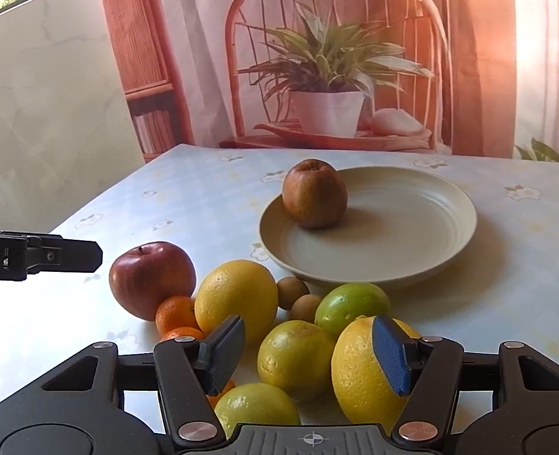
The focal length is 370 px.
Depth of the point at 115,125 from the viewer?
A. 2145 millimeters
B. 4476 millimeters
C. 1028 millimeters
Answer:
C. 1028 millimeters
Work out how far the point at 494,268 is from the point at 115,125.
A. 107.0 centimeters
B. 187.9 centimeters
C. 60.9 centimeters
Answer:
A. 107.0 centimeters
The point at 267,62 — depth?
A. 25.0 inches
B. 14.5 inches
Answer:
A. 25.0 inches
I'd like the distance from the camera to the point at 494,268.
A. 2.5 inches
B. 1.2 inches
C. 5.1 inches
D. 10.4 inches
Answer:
D. 10.4 inches
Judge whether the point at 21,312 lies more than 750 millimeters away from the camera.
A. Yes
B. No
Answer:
B. No
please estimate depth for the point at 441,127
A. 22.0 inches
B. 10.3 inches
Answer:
A. 22.0 inches
